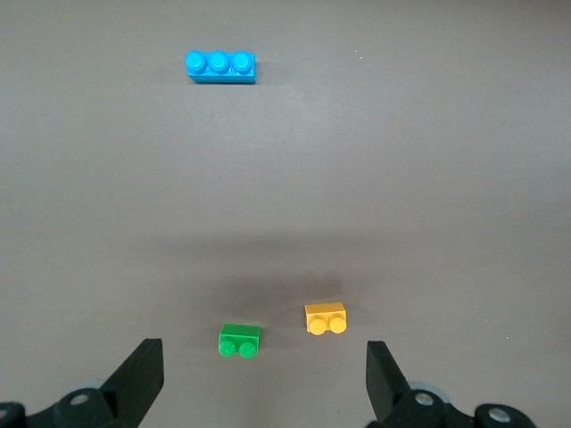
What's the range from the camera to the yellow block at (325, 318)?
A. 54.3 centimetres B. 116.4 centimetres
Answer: A. 54.3 centimetres
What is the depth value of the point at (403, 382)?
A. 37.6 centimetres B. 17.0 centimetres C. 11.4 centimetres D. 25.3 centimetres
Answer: C. 11.4 centimetres
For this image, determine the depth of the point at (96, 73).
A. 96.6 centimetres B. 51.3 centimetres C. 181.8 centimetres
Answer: B. 51.3 centimetres
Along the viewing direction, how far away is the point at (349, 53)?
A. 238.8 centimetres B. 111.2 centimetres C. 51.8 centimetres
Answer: C. 51.8 centimetres
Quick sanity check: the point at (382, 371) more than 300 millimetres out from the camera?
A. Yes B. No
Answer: B. No
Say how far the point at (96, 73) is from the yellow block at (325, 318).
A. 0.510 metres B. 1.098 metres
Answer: A. 0.510 metres
